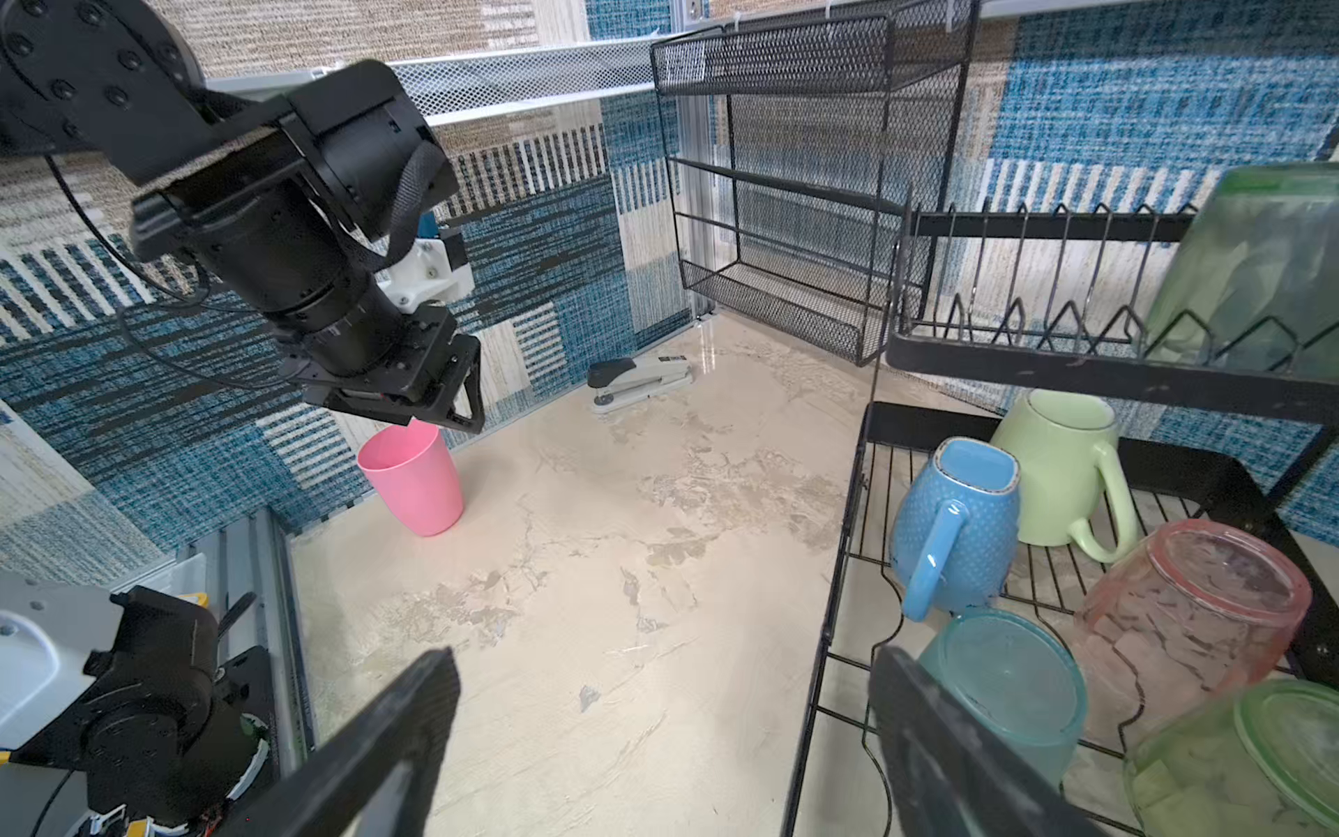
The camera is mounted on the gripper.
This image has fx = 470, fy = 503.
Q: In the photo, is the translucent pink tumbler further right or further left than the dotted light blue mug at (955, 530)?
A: left
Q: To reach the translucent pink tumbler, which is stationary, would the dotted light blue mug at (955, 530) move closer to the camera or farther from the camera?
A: farther
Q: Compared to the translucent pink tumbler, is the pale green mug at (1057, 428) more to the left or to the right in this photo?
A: right
